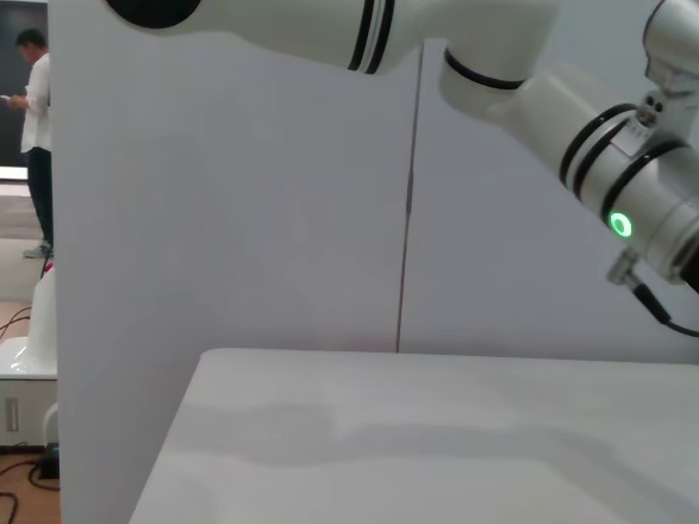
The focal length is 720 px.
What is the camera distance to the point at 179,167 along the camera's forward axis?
782mm

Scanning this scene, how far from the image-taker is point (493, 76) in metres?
0.47

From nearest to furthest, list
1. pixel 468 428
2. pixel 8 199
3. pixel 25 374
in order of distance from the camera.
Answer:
pixel 468 428, pixel 25 374, pixel 8 199

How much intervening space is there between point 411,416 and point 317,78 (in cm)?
36.9

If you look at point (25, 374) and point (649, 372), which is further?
point (25, 374)

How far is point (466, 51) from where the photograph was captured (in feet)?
1.52

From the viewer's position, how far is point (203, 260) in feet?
2.64

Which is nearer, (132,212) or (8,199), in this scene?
(132,212)

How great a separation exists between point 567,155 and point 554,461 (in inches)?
10.33

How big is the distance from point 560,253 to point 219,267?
1.273 ft

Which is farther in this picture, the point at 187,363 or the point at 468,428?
the point at 187,363

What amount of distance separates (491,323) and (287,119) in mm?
330

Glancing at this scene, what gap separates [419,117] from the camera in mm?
789

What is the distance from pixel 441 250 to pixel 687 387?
29.6 cm

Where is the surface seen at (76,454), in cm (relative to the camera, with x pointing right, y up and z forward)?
(-31.5, -22.2, 84.1)

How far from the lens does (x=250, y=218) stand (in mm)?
798

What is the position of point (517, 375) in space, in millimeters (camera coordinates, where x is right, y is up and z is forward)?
(180, -122, 773)

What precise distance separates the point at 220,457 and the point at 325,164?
0.36 m

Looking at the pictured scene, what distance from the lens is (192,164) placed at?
0.78 m

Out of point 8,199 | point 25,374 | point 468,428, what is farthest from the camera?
point 8,199

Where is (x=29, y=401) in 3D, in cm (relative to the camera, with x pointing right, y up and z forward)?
(-84.0, -36.7, 191.2)

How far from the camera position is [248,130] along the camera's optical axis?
779 mm

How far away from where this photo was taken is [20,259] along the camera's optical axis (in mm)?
3668
